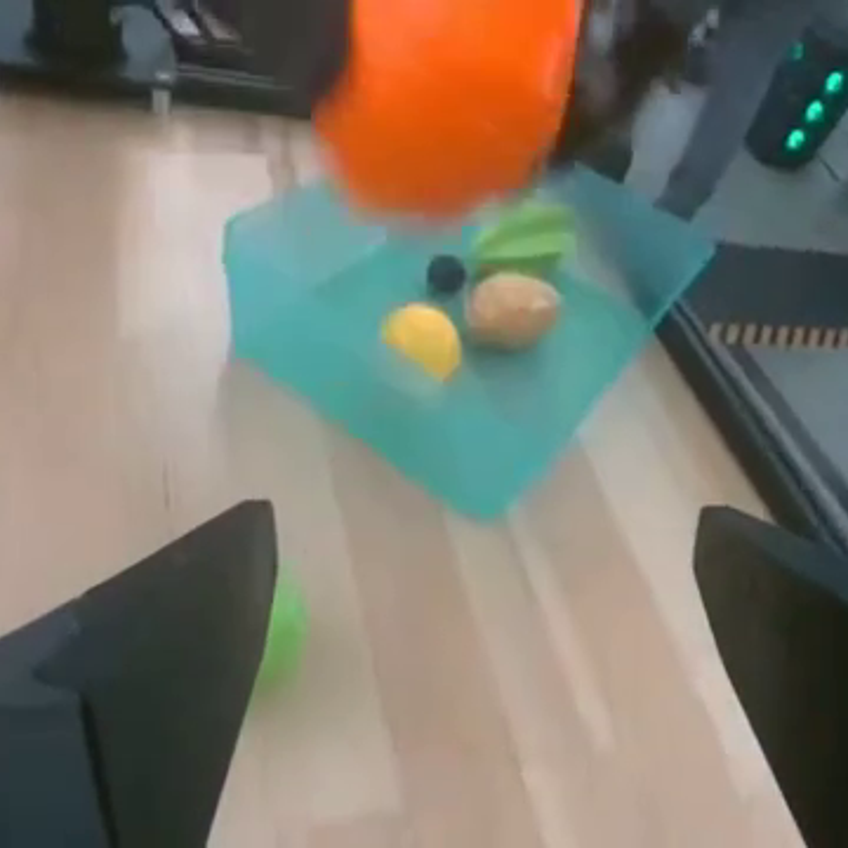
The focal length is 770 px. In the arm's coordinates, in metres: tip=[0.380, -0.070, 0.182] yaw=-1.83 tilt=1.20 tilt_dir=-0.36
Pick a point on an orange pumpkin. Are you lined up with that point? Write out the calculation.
Orange pumpkin: pixel (436, 118)
Spot straight below the gripper: below the picture
Gap right in the picture ≈ -0.019 m
Gap up in the picture ≈ 0.051 m
Picture right, in the arm's axes = (cos(yaw), sin(yaw)) = (cos(-1.83), sin(-1.83)) = (-0.256, -0.967)
Picture up, in the arm's axes = (-sin(yaw), cos(yaw)) = (0.967, -0.256)
Move = gap right × picture right + gap up × picture up = -0.019 × (-0.256, -0.967) + 0.051 × (0.967, -0.256) = (0.054, 0.005) m
New position = tip + move = (0.380, -0.070) + (0.054, 0.005) = (0.434, -0.065) m
Length of the move = √(0.054² + 0.005²) = 0.054 m
Lined up (within 0.02 m)? 0.054 ≥ 0.02, so no
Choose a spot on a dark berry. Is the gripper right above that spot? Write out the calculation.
Dark berry: pixel (448, 269)
Spot straight below the gripper: below the picture
Gap right in the picture ≈ 0.045 m
Gap up in the picture ≈ 0.331 m
Picture right, in the arm's axes = (cos(yaw), sin(yaw)) = (cos(-1.83), sin(-1.83)) = (-0.256, -0.967)
Picture up, in the arm's axes = (-sin(yaw), cos(yaw)) = (0.967, -0.256)
Move = gap right × picture right + gap up × picture up = 0.045 × (-0.256, -0.967) + 0.331 × (0.967, -0.256) = (0.309, -0.128) m
New position = tip + move = (0.380, -0.070) + (0.309, -0.128) = (0.689, -0.198) m
Length of the move = √(0.309² + (-0.128)²) = 0.334 m
Lined up (within 0.02 m)? 0.334 ≥ 0.02, so no
